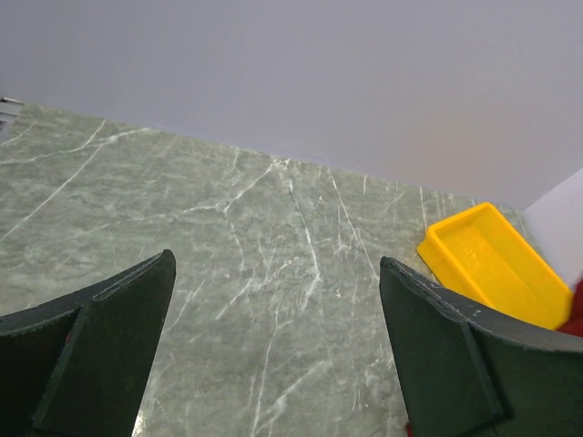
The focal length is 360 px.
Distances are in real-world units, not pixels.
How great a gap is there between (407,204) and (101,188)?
1.914ft

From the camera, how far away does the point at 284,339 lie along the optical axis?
48.2 centimetres

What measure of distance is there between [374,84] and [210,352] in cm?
49.5

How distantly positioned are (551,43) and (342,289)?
527mm

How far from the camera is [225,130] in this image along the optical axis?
25.63 inches

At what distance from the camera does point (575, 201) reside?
33.16 inches

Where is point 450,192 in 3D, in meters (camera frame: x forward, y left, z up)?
(0.859, -0.387, 0.068)

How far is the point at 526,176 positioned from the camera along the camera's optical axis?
2.764 ft

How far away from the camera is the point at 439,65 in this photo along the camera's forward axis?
1.936 feet

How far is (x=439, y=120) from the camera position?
2.241ft

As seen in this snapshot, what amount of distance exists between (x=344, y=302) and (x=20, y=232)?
449mm

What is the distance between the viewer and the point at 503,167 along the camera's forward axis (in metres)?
0.810

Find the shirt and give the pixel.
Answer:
[576,314]

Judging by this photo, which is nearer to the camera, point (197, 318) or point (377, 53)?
point (197, 318)

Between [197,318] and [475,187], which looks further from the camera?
[475,187]

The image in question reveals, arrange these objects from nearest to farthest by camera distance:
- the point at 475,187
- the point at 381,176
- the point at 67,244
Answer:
1. the point at 67,244
2. the point at 381,176
3. the point at 475,187

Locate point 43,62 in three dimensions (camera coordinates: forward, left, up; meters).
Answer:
(0.522, 0.366, 0.235)

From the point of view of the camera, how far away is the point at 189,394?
1.316ft
